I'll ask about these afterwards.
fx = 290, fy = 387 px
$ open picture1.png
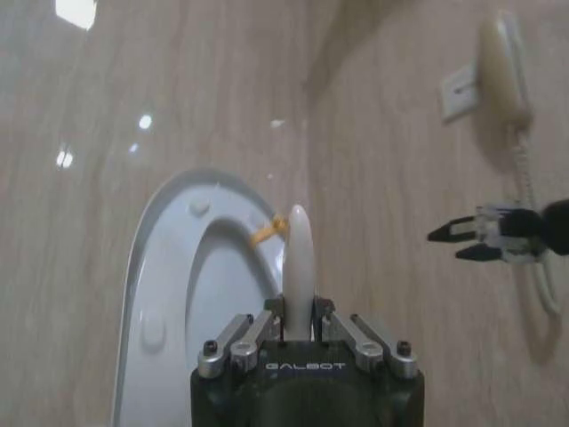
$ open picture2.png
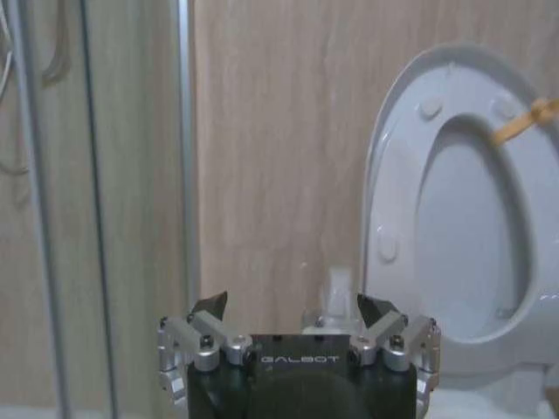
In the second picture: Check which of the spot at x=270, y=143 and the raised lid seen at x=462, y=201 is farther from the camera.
the spot at x=270, y=143
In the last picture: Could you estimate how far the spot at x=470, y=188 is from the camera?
21 inches
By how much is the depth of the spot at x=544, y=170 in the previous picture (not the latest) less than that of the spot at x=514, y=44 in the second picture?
6 inches
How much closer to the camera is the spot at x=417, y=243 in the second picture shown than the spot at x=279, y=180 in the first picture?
20 inches
